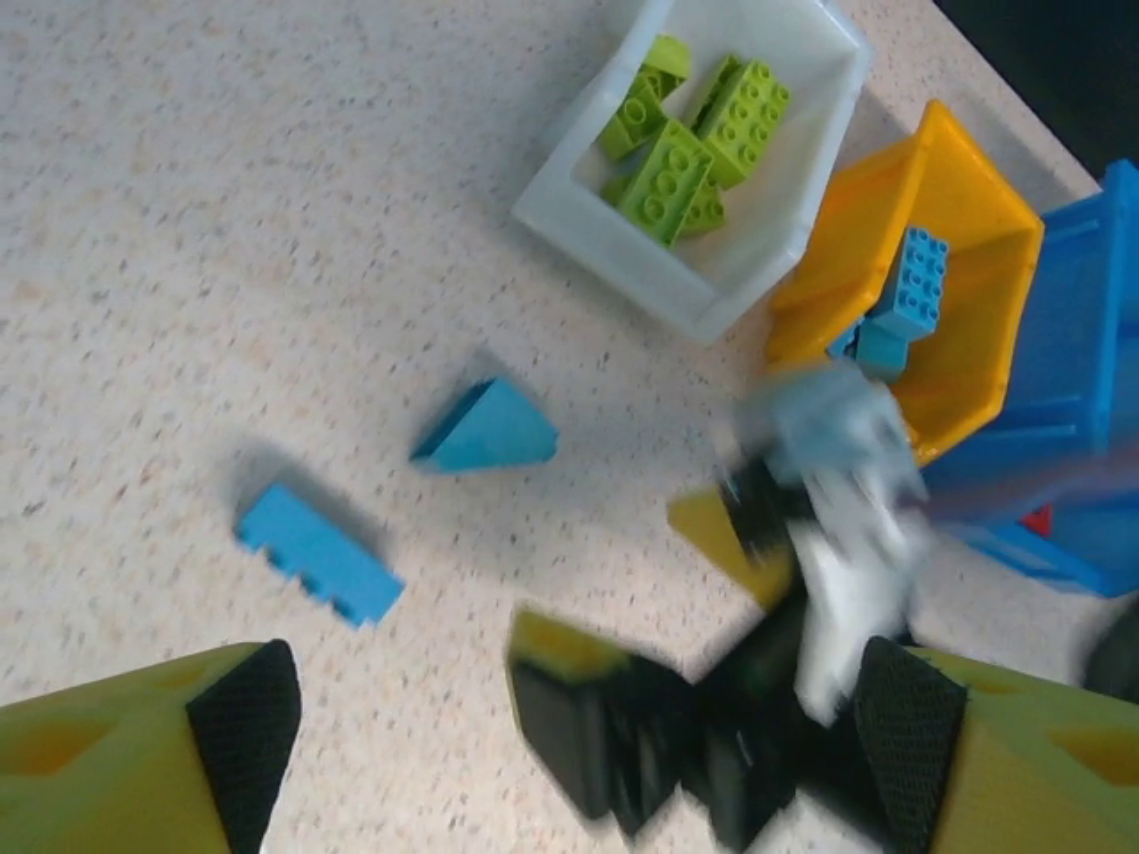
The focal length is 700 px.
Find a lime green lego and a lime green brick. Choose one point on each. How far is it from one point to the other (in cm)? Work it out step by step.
Lime green lego: at (662, 191), depth ≈ 34.0 cm
Lime green brick: at (705, 214), depth ≈ 37.0 cm
Offset across the image ≈ 2.7 cm
Depth offset = 37.0 - 34.0 = 3.0 cm
Straight-line distance = √(offset across the image² + depth offset²) = √(2.7² + 3.0²) = 4.0 cm
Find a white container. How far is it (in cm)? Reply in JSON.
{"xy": [702, 283], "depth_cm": 33.5}
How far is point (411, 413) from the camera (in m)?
0.307
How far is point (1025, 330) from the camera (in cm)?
43.7
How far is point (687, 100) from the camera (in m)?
0.395
